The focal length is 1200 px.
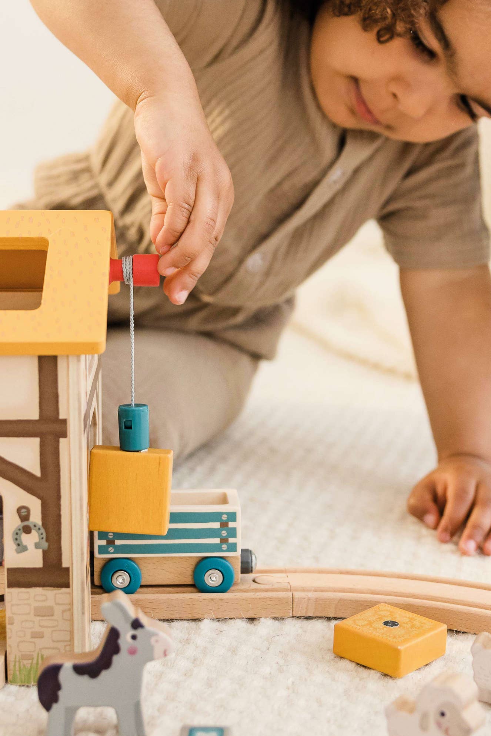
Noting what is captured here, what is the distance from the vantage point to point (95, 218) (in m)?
0.64

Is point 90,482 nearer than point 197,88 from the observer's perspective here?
Yes

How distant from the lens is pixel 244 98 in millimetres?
1001

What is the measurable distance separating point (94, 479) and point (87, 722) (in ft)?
0.41

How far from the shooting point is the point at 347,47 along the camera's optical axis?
3.08 feet

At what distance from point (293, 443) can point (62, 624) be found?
54 cm

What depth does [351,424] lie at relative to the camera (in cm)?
120

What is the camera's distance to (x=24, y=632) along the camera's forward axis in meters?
0.61

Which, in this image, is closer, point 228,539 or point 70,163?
point 228,539

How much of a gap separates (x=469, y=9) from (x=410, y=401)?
0.55m

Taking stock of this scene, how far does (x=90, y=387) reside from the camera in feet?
2.14

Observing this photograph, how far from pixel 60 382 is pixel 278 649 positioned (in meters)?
0.21

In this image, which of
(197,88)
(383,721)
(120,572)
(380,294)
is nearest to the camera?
(383,721)

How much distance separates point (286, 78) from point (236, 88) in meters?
0.05

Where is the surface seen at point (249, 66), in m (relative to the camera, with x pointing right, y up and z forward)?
(0.00, 0.25, 0.99)

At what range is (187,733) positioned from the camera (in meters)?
0.54

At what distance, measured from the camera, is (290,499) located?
37.7 inches

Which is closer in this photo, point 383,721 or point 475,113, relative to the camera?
point 383,721

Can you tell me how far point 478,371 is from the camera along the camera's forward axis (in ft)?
3.42

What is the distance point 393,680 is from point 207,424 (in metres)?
0.46

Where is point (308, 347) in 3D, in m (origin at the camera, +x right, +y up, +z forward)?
(0.08, 0.03, 1.52)

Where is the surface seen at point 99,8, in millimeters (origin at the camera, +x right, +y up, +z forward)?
(-94, 233, 758)

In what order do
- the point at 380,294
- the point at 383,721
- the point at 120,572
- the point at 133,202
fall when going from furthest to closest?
the point at 380,294
the point at 133,202
the point at 120,572
the point at 383,721
